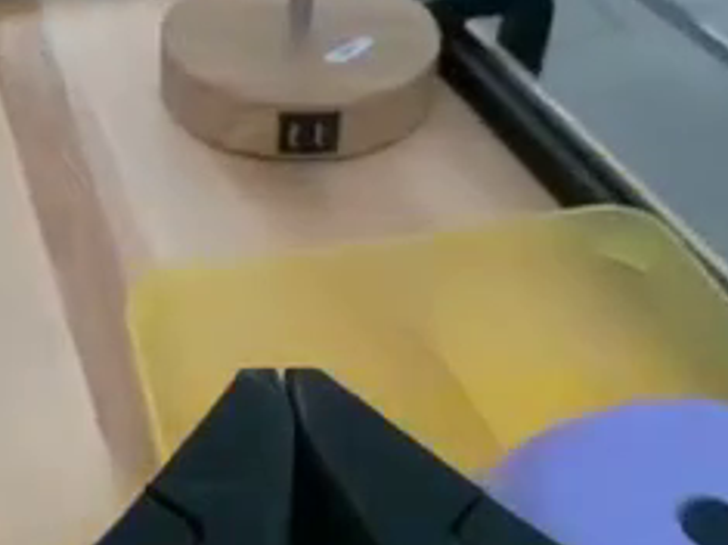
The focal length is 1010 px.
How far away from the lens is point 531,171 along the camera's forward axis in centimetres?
49.3

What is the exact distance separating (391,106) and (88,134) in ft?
0.484

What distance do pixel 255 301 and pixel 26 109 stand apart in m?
0.222

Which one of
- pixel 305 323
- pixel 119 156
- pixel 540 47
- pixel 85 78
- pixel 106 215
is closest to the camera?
pixel 305 323

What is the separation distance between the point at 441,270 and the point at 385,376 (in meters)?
0.047

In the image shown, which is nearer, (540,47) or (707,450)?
(707,450)

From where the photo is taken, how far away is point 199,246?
1.412 ft

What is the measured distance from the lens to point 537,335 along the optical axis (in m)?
0.406

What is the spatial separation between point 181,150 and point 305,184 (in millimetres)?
64

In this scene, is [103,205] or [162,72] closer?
[103,205]

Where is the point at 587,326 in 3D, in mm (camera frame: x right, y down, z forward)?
(81, 20, 399)

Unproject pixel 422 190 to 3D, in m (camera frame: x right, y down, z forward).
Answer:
(0.025, -0.038, 0.475)

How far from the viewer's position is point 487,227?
14.15 inches

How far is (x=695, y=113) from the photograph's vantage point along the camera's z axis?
6.942ft

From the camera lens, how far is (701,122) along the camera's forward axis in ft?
6.885

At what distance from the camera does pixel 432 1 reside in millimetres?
544

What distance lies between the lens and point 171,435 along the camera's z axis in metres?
0.354

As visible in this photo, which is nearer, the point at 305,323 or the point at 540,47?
the point at 305,323

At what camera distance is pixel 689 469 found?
0.268 m

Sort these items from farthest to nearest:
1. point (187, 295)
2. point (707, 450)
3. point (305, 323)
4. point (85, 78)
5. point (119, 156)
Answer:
point (85, 78) → point (119, 156) → point (305, 323) → point (187, 295) → point (707, 450)

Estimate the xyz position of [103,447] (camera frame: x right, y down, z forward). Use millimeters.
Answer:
(-92, 62, 348)

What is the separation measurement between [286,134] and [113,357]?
0.477 feet

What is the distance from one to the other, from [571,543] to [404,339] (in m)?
0.151
